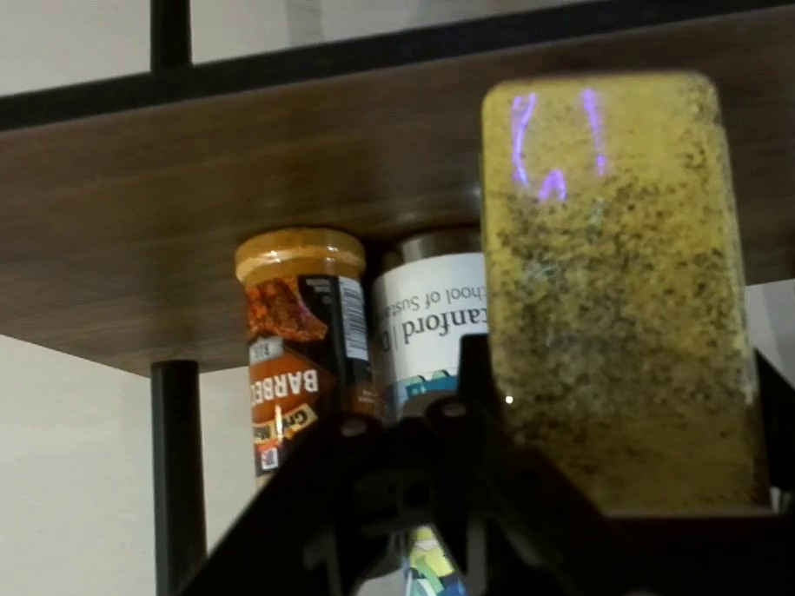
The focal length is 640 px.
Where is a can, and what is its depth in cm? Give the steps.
Location: (299, 263)
Edges: (248, 360), (368, 348)
Apparent size = √((368 - 248)² + (360 - 348)²) = 121 px
Real size ≈ 4.7 cm
Distance = focal length × real size / apparent size = 640 × 4.7 / 121 = 24.9 cm
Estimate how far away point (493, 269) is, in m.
0.137
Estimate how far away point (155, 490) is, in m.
0.405
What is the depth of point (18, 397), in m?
0.558
